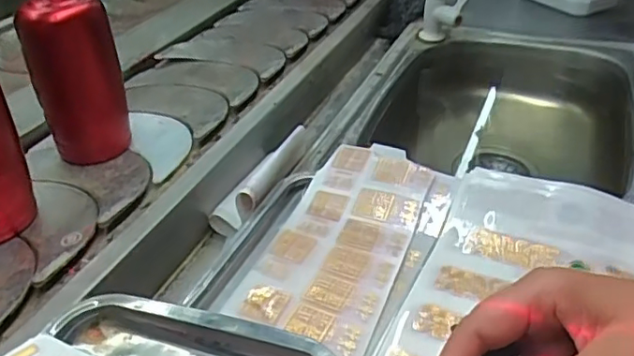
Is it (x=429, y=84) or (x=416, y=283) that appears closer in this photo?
(x=416, y=283)

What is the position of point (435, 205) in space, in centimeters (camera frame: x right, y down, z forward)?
(10.8, 2.5, 54.1)

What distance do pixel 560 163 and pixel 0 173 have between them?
2.133 feet

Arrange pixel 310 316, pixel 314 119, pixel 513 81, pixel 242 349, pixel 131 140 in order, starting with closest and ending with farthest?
pixel 242 349, pixel 310 316, pixel 131 140, pixel 314 119, pixel 513 81

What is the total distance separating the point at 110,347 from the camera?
1.262ft

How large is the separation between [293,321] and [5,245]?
10.44 inches

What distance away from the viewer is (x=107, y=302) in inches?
15.95

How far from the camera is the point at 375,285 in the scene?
1.552 feet

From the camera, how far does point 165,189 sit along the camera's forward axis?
1.877ft

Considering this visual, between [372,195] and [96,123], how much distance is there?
29.3 centimetres

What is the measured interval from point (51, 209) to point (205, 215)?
0.470ft

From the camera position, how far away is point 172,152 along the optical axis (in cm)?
62.5

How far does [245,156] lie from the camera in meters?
0.63

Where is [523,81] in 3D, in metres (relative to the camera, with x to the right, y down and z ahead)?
(0.309, -0.144, 0.884)

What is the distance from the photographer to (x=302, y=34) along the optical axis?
2.848ft

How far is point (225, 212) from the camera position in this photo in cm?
57.9

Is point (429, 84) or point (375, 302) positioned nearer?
point (375, 302)

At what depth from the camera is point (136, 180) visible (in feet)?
1.86

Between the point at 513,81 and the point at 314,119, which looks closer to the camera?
the point at 314,119

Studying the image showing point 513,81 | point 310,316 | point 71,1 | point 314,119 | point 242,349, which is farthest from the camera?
point 513,81

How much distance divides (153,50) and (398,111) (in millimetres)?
386

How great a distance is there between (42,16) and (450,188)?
0.41m

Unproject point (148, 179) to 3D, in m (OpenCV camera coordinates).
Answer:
(-0.165, 0.001, 0.573)
